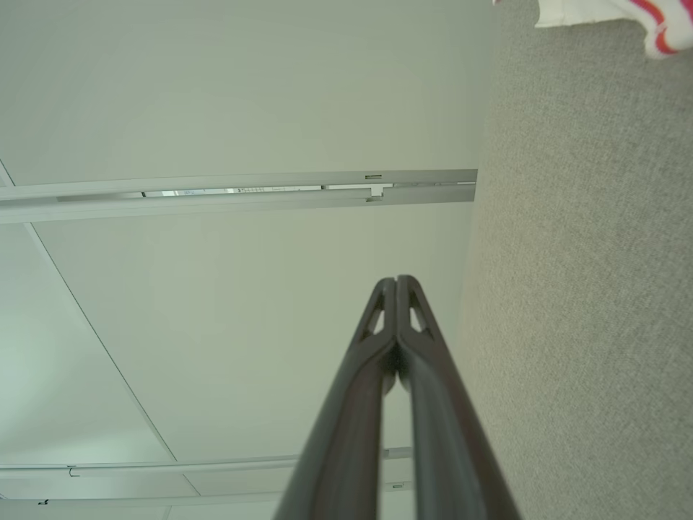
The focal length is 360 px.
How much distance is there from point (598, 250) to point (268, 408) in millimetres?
911

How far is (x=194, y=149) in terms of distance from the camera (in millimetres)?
645

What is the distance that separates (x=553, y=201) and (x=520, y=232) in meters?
0.06

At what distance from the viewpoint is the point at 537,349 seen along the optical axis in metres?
0.26

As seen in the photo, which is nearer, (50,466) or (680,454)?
(680,454)

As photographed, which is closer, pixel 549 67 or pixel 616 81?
pixel 616 81

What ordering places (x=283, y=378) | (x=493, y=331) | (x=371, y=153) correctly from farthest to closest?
(x=283, y=378), (x=371, y=153), (x=493, y=331)

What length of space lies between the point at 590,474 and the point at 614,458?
0.103ft

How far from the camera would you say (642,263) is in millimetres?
152

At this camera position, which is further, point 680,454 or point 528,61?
point 528,61

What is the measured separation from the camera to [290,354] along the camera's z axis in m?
0.86

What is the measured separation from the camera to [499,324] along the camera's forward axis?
338 millimetres

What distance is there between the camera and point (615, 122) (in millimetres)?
166

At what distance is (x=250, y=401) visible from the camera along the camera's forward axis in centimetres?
94.3

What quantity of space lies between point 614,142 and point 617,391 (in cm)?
13.1

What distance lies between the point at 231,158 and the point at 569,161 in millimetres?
568

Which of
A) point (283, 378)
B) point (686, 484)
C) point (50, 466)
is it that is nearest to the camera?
point (686, 484)

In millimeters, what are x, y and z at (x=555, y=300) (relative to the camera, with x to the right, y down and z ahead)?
(143, 28, 230)

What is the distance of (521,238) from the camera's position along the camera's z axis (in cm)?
28.3

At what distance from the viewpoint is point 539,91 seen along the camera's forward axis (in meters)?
0.25

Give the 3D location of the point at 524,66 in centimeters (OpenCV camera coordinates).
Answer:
(14.4, -15.6, 27.0)

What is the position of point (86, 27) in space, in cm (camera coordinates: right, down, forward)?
(-39.5, -35.5, 56.3)

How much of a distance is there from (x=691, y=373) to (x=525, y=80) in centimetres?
23.8
